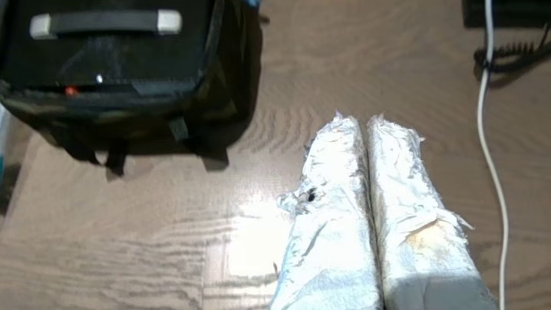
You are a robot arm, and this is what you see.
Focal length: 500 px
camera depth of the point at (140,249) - 29 in
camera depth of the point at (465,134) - 29 in
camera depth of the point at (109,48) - 27 in
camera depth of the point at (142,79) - 26 in
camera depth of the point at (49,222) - 30 in
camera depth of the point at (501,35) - 30 in
